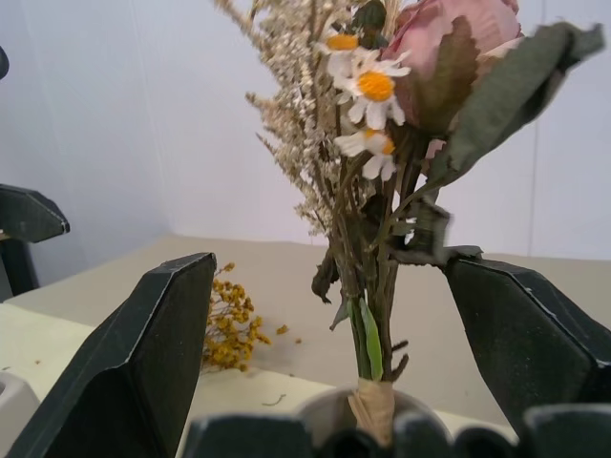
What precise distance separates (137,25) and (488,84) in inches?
34.90

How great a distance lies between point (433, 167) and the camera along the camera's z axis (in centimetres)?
10.2

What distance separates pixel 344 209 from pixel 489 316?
62 millimetres

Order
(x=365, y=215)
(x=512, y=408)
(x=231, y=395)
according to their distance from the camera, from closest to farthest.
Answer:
1. (x=512, y=408)
2. (x=365, y=215)
3. (x=231, y=395)

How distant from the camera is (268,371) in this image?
38.6cm

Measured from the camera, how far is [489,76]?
0.305 ft

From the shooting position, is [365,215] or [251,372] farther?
[251,372]

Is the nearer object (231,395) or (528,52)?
(528,52)

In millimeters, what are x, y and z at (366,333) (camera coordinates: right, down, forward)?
(25, 38, 137)

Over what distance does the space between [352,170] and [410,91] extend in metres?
0.029

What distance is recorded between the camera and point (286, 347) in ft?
1.383

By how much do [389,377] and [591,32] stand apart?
112mm

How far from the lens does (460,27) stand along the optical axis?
3.87 inches

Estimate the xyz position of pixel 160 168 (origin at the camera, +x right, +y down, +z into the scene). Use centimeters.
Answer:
(-32.3, -14.2, 88.4)

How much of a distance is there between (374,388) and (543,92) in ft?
0.310

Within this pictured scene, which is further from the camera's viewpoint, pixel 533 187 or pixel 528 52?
pixel 533 187

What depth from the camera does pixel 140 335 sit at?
62mm

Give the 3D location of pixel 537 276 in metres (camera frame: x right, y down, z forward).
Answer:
(0.048, 0.010, 0.076)

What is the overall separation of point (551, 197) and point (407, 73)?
0.556 m

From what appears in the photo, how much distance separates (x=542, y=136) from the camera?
53.3 cm

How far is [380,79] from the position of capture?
105 mm

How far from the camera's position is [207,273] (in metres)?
0.101

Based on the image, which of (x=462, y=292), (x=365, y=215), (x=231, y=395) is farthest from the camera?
(x=231, y=395)
